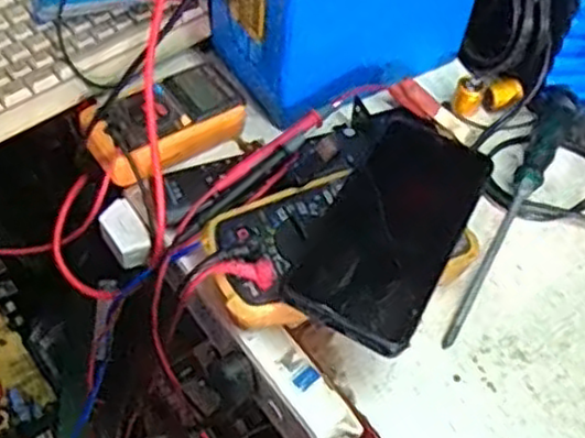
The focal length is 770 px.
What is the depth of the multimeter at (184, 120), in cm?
56.5
